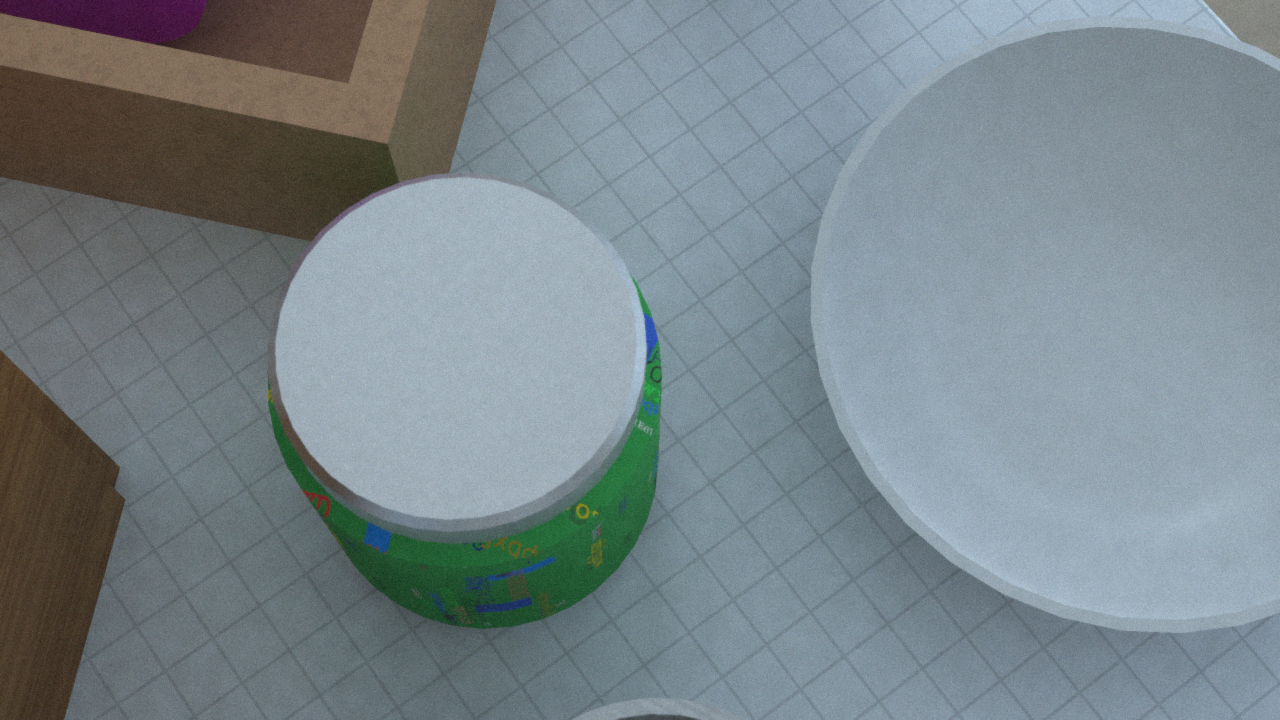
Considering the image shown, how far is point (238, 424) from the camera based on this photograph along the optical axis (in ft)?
1.553

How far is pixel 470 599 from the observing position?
1.363 ft

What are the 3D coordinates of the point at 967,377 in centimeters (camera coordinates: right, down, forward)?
(8.4, 0.4, 47.3)

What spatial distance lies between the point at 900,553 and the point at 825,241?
0.268ft

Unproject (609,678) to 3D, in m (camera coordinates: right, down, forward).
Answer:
(-0.007, 0.078, 0.453)

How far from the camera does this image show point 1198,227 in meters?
0.484

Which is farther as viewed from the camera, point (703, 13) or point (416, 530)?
point (703, 13)

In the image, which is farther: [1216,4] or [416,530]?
[1216,4]

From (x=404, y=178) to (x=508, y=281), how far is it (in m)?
0.072

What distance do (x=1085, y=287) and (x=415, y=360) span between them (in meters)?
0.194

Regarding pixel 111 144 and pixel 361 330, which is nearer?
pixel 361 330

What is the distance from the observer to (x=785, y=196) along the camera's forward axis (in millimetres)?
494

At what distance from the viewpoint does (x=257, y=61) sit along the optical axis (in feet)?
1.649

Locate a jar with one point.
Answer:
(469, 397)

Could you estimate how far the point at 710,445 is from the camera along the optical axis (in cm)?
47.2

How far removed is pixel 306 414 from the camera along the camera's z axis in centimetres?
37.2

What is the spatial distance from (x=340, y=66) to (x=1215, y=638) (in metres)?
0.272

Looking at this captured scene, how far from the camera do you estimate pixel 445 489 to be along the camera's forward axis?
36.7 centimetres
